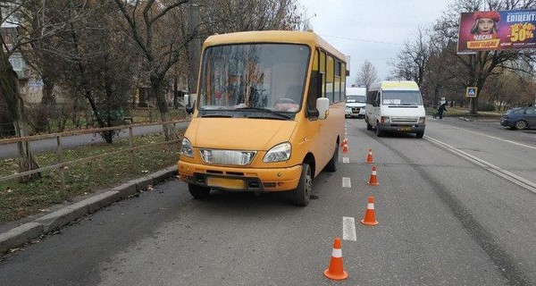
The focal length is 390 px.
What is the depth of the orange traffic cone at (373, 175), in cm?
794.9
